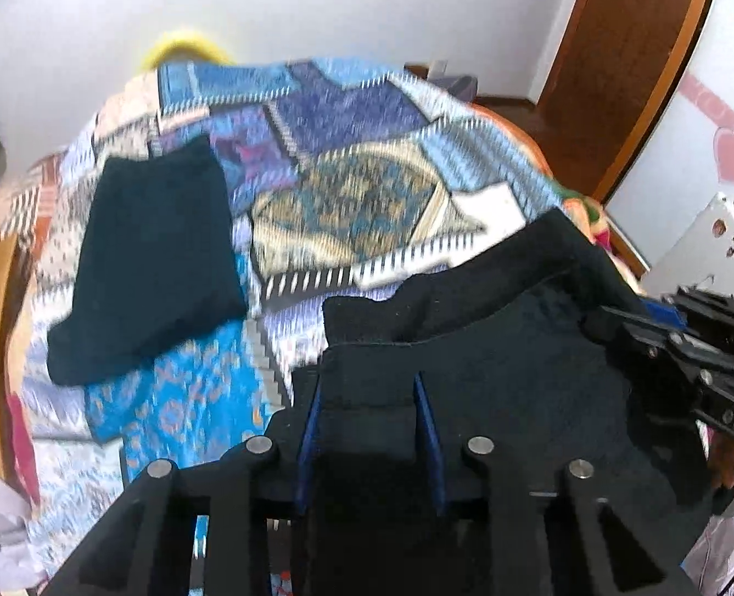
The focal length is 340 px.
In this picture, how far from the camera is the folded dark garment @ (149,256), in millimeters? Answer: Its depth is about 299 millimeters.
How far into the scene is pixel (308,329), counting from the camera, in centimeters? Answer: Roughly 24.4 centimeters from the viewpoint.
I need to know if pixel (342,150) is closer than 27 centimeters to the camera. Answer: No
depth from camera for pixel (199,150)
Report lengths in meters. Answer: It's 0.385 meters away.
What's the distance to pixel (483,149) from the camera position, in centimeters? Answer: Close to 43.3 centimeters.
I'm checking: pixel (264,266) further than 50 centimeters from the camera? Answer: No
